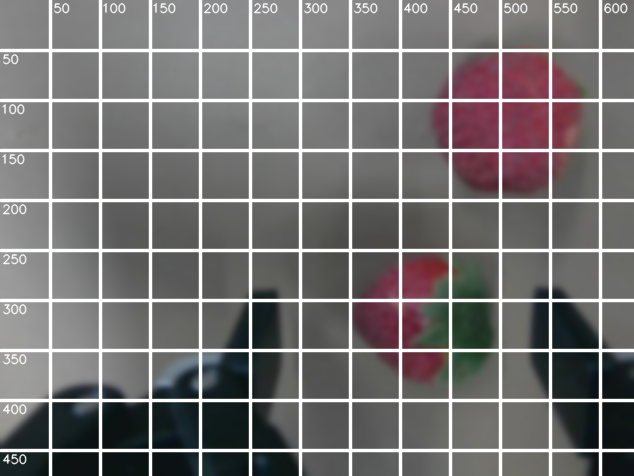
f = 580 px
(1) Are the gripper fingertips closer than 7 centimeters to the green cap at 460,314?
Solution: yes
